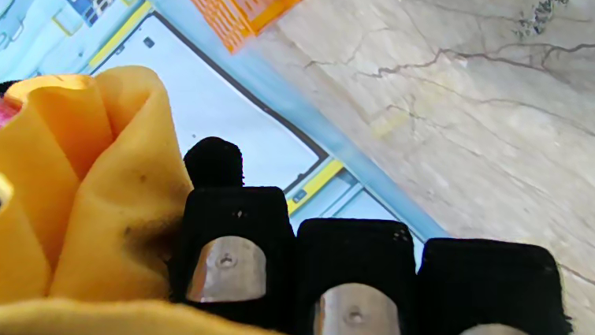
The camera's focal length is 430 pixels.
Give me the depth of the point at (391, 105). In m, please. A rough figure will do. Answer in a sentence.
Answer: Looking through the camera, the point at (391, 105) is about 0.37 m away.
If I'm looking through this camera, how far away is the point at (541, 242) (m)? A rough figure will do. Answer in a sentence.
Answer: The point at (541, 242) sits 0.31 m from the camera.
Is the point at (376, 120) farther from the camera than the point at (6, 33), or is it the other way around? Answer in a sentence.
Answer: When the point at (376, 120) and the point at (6, 33) are compared by camera distance, the farther is the point at (6, 33).
Distance of the point at (403, 210) from camera < 1 m?
Answer: Yes
depth check: the point at (369, 200) beyond the point at (485, 114)?
Answer: Yes
Please estimate how far the point at (541, 242) lies from the point at (6, 33). In m, please. A rough figure will do. Answer in a sentence.
Answer: The straight-line distance between the point at (541, 242) and the point at (6, 33) is 1.03 m.
